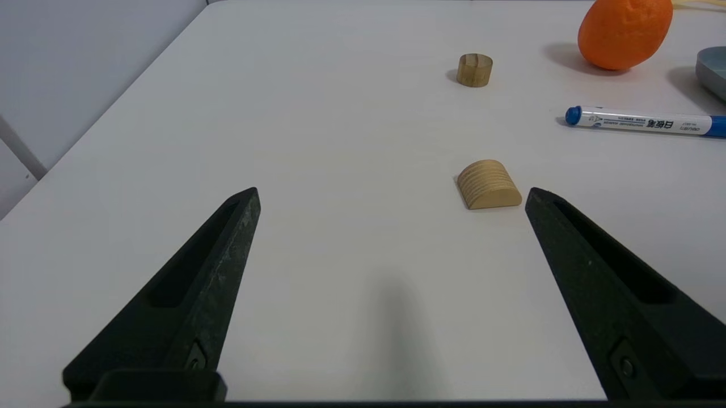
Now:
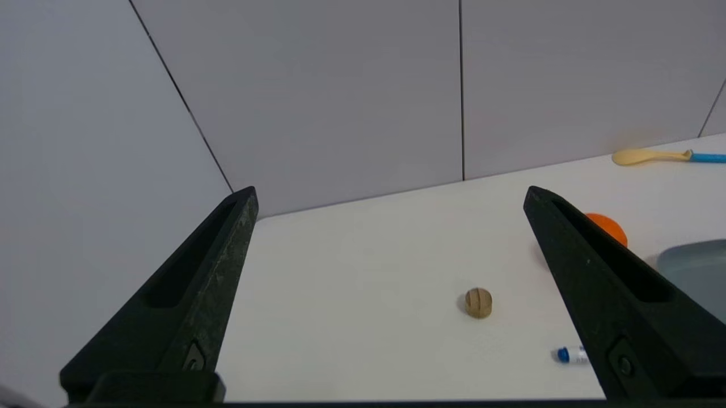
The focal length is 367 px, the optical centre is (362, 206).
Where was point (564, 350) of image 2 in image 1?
[573, 108]
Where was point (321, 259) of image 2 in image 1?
[286, 32]
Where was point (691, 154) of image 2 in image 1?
out of view
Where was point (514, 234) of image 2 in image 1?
[524, 38]
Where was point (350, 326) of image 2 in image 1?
[308, 79]
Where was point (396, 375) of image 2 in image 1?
[356, 118]
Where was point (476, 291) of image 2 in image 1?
[474, 55]
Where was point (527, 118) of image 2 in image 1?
out of view
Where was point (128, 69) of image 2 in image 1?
out of view
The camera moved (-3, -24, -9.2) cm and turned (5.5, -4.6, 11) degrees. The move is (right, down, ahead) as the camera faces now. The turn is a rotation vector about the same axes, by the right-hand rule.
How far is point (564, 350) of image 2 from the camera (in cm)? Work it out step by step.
Same point in image 1: (573, 108)
Lens distortion: small
Corrected for the turn = (573, 108) rotated by (-5.5, 4.6, -11) degrees = (587, 99)
Shift in y = 99 − 350 = -251 px
Pixels from centre = 99 − 206 = -107 px
Depth = (focal length × move down − pixels from centre × move ahead) / shift = (367 × (-24) − (-107) × (-9.2)) / (-251) = (-8808 − 984.4) / (-251) = -9792.4 / (-251) = 39.0 cm
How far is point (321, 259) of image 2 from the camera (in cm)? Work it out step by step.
Same point in image 1: (286, 32)
Lens distortion: small
Corrected for the turn = (286, 32) rotated by (-5.5, 4.6, -11) degrees = (292, 89)
Shift in y = 89 − 259 = -170 px
Pixels from centre = 89 − 206 = -117 px
Depth = (focal length × move down − pixels from centre × move ahead) / shift = (367 × (-24) − (-117) × (-9.2)) / (-170) = (-8808 − 1076.4) / (-170) = -9884.4 / (-170) = 58.1 cm
